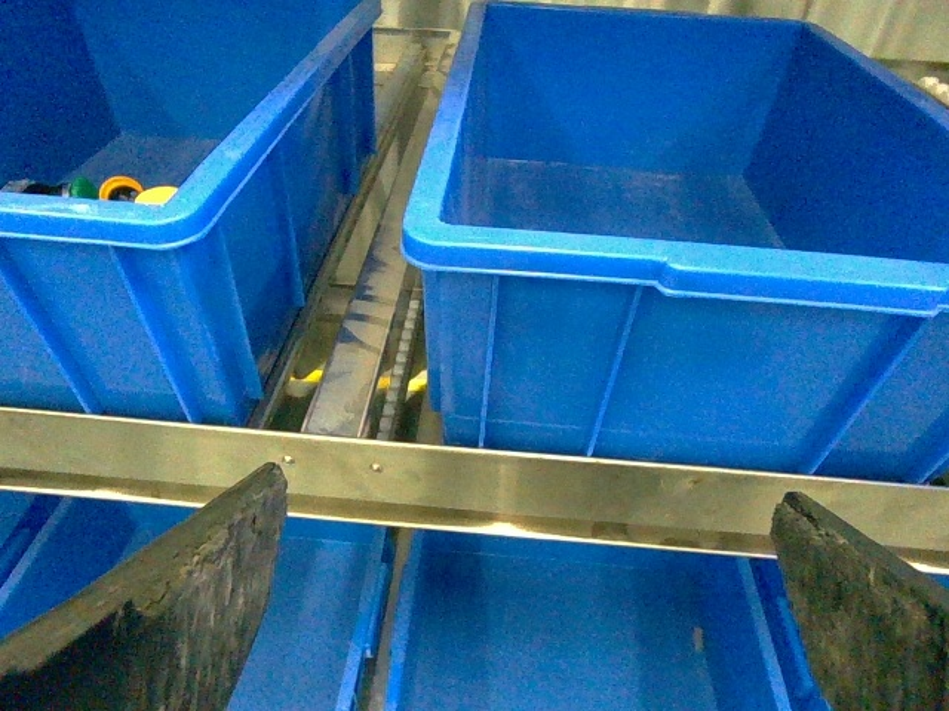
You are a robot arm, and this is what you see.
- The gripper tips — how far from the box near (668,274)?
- About 178 mm
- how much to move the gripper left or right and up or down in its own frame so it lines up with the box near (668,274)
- 74 mm right and 24 mm down
